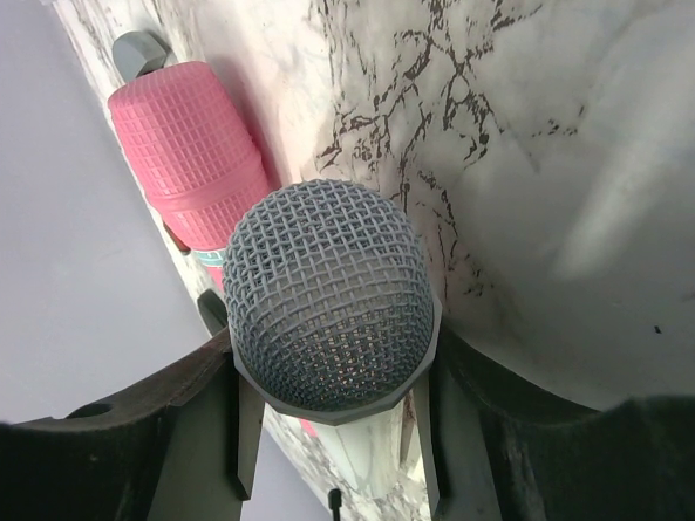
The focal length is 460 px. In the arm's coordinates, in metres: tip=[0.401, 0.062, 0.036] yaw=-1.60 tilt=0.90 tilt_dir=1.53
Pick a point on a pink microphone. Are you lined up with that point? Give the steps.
Pink microphone: pixel (191, 153)
Going straight down, the gripper lands at: (392, 289)
Gap right in the image ≈ -0.068 m
Gap up in the image ≈ 0.033 m
Image right, in the arm's axes = (cos(yaw), sin(yaw)) = (cos(-1.60), sin(-1.60)) = (-0.029, -1.000)
Image up, in the arm's axes = (-sin(yaw), cos(yaw)) = (1.000, -0.029)
Move = gap right * image right + gap up * image up = -0.068 * (-0.029, -1.000) + 0.033 * (1.000, -0.029) = (0.035, 0.067) m
Target = tip + move = (0.401, 0.062) + (0.035, 0.067) = (0.436, 0.129) m
Length of the move = sqrt(0.035^2 + 0.067^2) = 0.076 m
Lined up (within 0.02 m)? 0.076 >= 0.02, so no
